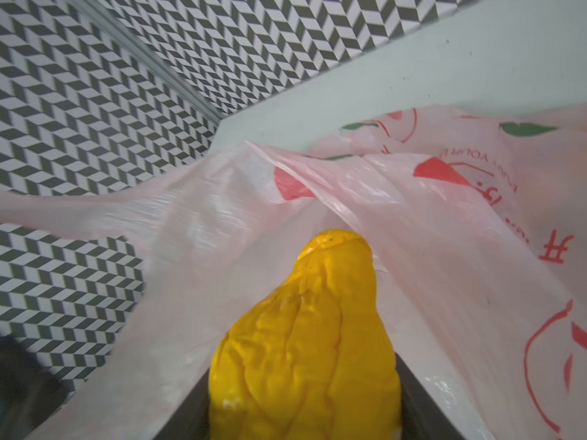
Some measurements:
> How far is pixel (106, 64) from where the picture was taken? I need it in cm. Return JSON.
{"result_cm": 57.7}
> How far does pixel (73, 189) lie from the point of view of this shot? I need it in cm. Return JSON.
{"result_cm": 54.5}
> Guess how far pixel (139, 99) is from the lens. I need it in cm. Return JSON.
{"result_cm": 63.2}
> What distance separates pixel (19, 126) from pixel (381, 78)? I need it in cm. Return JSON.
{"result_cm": 67.2}
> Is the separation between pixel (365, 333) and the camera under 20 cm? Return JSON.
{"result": true}
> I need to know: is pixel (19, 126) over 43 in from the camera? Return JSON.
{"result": false}
